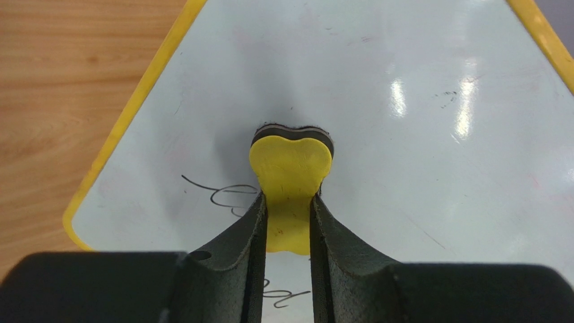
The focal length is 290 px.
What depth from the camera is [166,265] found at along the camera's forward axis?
35 mm

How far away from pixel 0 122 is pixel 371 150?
0.27 meters

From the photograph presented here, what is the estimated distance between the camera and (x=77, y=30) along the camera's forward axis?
0.25 meters

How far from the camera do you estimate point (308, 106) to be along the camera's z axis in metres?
0.13

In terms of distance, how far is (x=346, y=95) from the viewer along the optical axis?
0.13 metres

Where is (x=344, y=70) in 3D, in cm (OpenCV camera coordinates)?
(2.2, -3.9, 12.1)

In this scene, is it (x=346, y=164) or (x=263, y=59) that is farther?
(x=346, y=164)

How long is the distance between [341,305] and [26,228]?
25.9 centimetres

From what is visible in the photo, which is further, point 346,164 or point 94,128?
point 94,128

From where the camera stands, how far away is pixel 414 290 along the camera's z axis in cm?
3.5

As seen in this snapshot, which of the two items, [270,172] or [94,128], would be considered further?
[94,128]

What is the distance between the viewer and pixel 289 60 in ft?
0.39

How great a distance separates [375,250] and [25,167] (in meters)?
0.27

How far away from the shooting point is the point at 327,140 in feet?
0.42

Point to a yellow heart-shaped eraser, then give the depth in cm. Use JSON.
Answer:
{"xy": [290, 161], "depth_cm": 12.7}

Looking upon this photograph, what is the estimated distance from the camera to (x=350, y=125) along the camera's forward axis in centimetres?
13.3

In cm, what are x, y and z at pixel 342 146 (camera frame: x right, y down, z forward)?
(2.5, -0.9, 13.9)

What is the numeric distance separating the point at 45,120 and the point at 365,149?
0.25 meters
